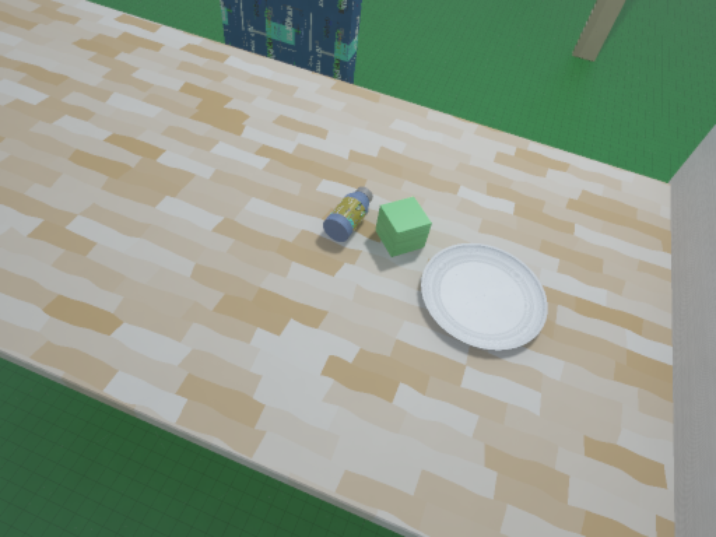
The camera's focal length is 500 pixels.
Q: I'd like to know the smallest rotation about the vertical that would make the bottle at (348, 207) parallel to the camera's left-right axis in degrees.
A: 61
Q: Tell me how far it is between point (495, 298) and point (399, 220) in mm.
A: 185
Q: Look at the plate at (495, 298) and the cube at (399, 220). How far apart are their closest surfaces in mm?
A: 26
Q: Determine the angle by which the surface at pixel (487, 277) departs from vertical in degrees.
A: 90
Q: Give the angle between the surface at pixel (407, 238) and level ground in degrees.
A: 89
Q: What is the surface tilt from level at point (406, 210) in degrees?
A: 0
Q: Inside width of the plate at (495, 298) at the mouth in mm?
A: 180
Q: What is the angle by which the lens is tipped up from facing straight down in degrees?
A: 37
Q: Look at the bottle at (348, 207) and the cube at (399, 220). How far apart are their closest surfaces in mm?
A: 21
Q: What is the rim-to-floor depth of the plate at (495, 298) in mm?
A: 10
